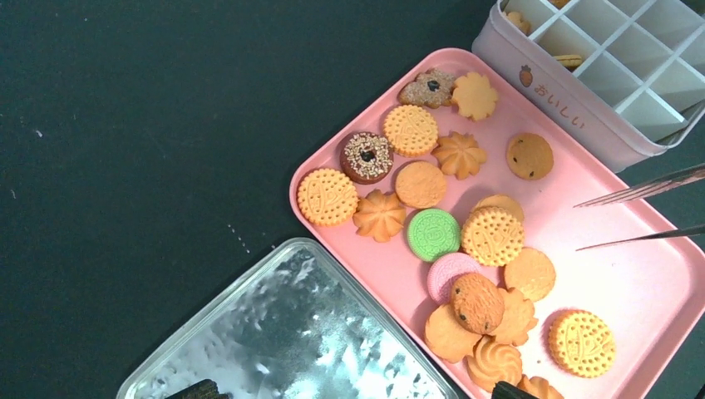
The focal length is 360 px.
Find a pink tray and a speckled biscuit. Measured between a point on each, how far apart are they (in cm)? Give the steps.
Pink tray: at (635, 282), depth ≈ 29.4 cm
Speckled biscuit: at (426, 91), depth ≈ 31.8 cm
Offset in the image plane ≈ 23.4 cm
Depth offset = 31.8 - 29.4 = 2.4 cm
Distance = √(offset in the image plane² + depth offset²) = √(23.4² + 2.4²) = 23.5 cm
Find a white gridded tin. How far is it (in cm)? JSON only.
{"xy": [625, 103], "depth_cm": 28.1}
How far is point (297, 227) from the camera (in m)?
0.296
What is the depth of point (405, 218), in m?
0.297
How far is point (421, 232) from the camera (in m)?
0.289
